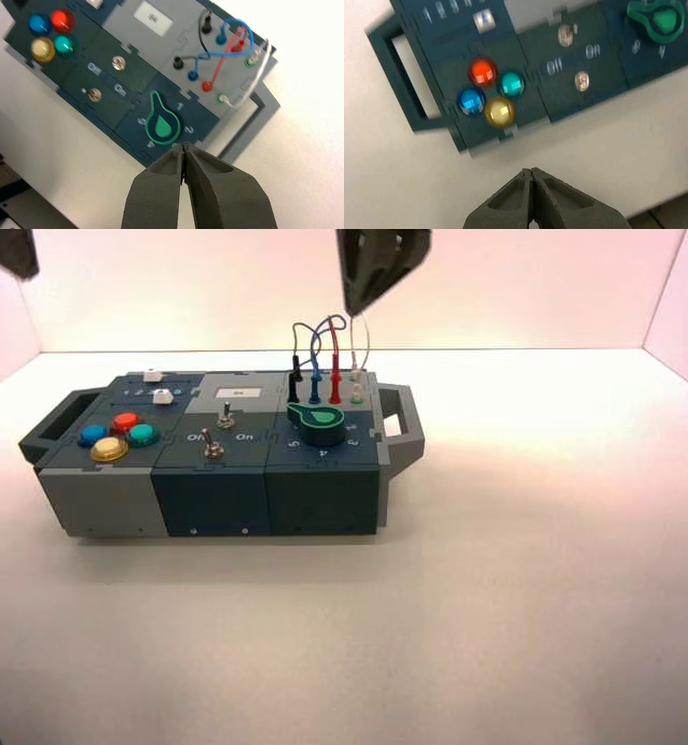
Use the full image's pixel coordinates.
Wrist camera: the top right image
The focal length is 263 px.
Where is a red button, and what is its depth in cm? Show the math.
Position in the image: (482, 71)
Endpoints: (478, 58), (486, 86)
Span in the image = sqrt((486 - 478)^2 + (86 - 58)^2) = 29 px
Actual span: about 3.1 cm
Depth = focal length * actual span / span in the image = 263 * 3.1 / 29 = 28.1 cm
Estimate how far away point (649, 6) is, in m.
0.269
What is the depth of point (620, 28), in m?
0.290
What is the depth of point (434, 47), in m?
0.276
